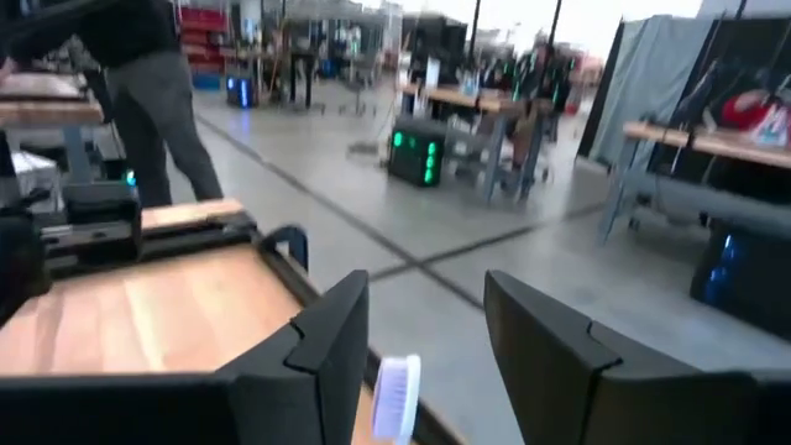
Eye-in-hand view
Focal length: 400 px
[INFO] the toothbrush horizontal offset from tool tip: 0.9 cm left
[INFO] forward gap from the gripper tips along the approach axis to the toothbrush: 2.4 cm
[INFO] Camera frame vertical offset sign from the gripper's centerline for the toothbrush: down
